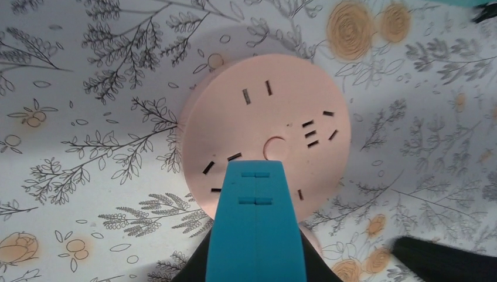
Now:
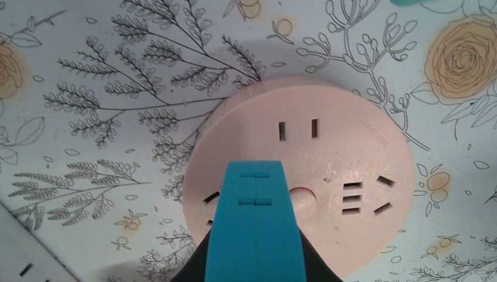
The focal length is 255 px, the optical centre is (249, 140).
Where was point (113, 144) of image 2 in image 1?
[35, 13]
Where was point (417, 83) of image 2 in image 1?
[321, 39]
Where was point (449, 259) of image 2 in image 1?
[336, 201]
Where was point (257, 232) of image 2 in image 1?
on the gripper
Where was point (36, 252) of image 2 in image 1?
out of view
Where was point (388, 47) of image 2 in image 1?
[304, 3]
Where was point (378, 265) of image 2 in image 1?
hidden
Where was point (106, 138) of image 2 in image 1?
[28, 4]
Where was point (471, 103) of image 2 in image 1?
[353, 65]
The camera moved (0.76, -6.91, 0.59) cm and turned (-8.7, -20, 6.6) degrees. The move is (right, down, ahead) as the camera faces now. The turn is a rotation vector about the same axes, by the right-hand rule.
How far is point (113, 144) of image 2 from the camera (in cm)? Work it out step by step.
Match in image 1: (35, 13)
Lens distortion: small
With the camera's turn undone = (35, 13) rotated by (8.7, 20, -6.6) degrees = (134, 11)
Disparity in y = 11 − 144 = -133 px
Pixels from centre = 11 − 140 = -129 px
Depth = (focal length × move down − pixels from centre × move ahead) / disparity = (255 × (-6.91) − (-129) × 0.59) / (-133) = (-1762.05 − (-76.11)) / (-133) = -1685.94 / (-133) = 12.7 cm
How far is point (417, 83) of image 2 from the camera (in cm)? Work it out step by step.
Match in image 1: (321, 39)
Lens distortion: small
With the camera's turn undone = (321, 39) rotated by (8.7, 20, -6.6) degrees = (426, -50)
Disparity in y = -50 − 83 = -133 px
Pixels from centre = -50 − 140 = -190 px
Depth = (focal length × move down − pixels from centre × move ahead) / disparity = (255 × (-6.91) − (-190) × 0.59) / (-133) = (-1762.05 − (-112.1)) / (-133) = -1649.95 / (-133) = 12.4 cm
